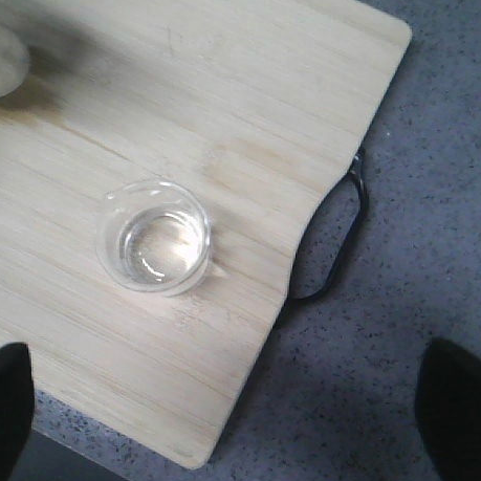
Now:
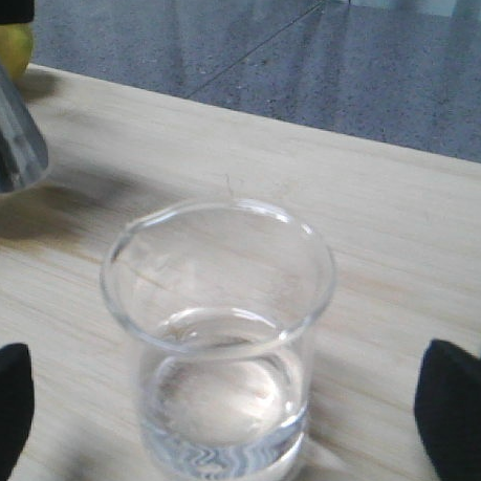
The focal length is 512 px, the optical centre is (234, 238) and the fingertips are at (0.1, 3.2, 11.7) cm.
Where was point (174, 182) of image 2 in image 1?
[125, 39]
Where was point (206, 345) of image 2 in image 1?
[156, 217]
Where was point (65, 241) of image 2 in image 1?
[51, 113]
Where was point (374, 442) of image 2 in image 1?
[243, 263]
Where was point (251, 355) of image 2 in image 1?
[183, 218]
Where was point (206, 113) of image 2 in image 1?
out of view
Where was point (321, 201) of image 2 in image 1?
[242, 64]
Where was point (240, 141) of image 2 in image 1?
out of view
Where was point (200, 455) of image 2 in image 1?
[156, 276]
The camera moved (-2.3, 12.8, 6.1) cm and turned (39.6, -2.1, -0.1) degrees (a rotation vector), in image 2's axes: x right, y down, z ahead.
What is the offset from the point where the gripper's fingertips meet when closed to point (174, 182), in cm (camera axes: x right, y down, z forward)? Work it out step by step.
In image 1: (125, 39)
Lens distortion: small
Corrected for the turn = (125, 39) rotated by (-39.6, 2.1, 0.1) degrees = (147, 408)
Disparity in y = 408 - 182 = 226 px
Pixels from centre = 408 - 238 = 170 px
Depth = (focal length * move down - pixels from centre * move ahead) / disparity = (512 * 12.8 - 170 * 6.1) / 226 = (6553.6 - 1037) / 226 = 5516.6 / 226 = 24.4 cm
Right of the camera = (x - centre x) * depth / focal length = (174 - 234) * 24.4 / 512 = -2.9 cm
Down from the camera = (y - centre y) * depth / focal length = (182 - 238) * 24.4 / 512 = -2.7 cm
From the fingertips = (right, down, depth) - fingertips = (-2.9, -2.7, 24.4) - (0.1, 3.2, 11.7) = (-3.0, -5.9, 12.7) cm
Between the fingers? no
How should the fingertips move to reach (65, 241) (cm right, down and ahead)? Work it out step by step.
In image 1: (51, 113)
Lens distortion: small
Corrected for the turn = (51, 113) rotated by (-39.6, 2.1, 0.1) degrees = (59, 485)
Disparity in y = 485 - 241 = 244 px
Pixels from centre = 485 - 238 = 247 px
Depth = (focal length * move down - pixels from centre * move ahead) / disparity = (512 * 12.8 - 247 * 6.1) / 244 = (6553.6 - 1506.7) / 244 = 5046.9 / 244 = 20.7 cm
Right of the camera = (x - centre x) * depth / focal length = (65 - 234) * 20.7 / 512 = -6.8 cm
Down from the camera = (y - centre y) * depth / focal length = (241 - 238) * 20.7 / 512 = 0.1 cm
From the fingertips = (right, down, depth) - fingertips = (-6.8, 0.1, 20.7) - (0.1, 3.2, 11.7) = (-6.9, -3.1, 9.0) cm
Between the fingers? no
